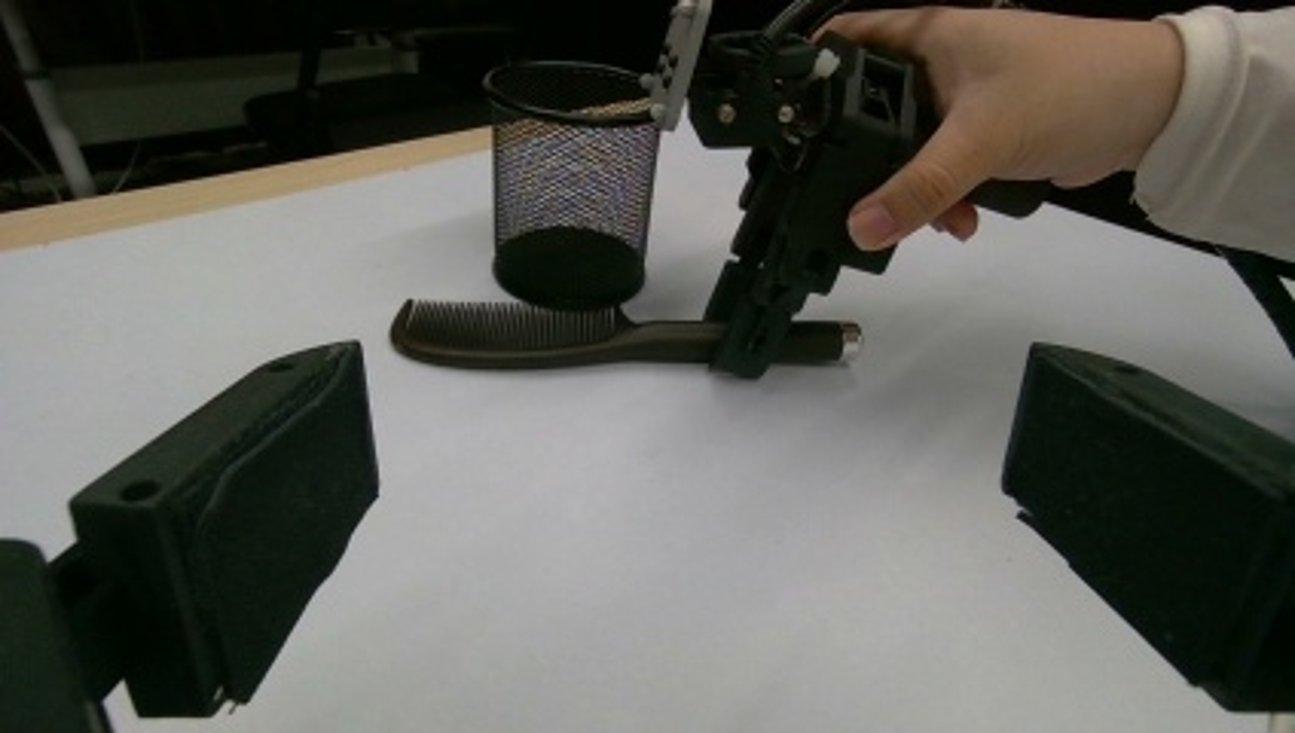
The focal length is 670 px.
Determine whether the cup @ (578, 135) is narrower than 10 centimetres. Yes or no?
yes

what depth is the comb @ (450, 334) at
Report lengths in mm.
304 millimetres

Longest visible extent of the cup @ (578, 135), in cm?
12.7 centimetres

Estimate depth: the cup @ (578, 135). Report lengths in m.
0.283 metres

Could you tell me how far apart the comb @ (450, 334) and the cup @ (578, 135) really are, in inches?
4.2 inches

